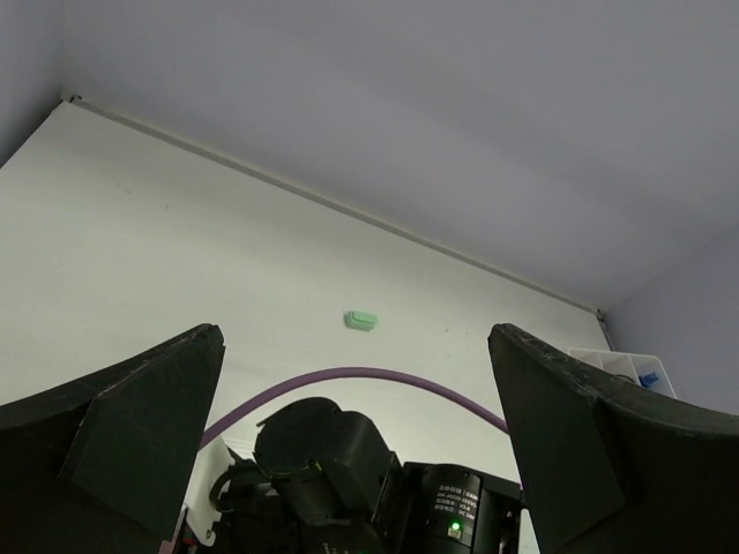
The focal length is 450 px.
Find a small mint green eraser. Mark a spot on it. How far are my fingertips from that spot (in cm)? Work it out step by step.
Where the fingertips would meet: at (354, 332), depth: about 14.9 cm
Small mint green eraser: at (364, 320), depth: about 64.9 cm
Forward = object depth - fingertip depth = 64.9 - 14.9 = 50.0 cm
Right of the fingertips: about -0.6 cm
Down from the fingertips: about 3.6 cm
Straight-line distance = sqrt(forward^2 + right^2 + down^2) = sqrt(50.0^2 + (-0.6)^2 + 3.6^2) = 50.1 cm
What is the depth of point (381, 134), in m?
0.74
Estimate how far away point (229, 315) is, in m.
0.56
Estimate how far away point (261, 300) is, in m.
0.60
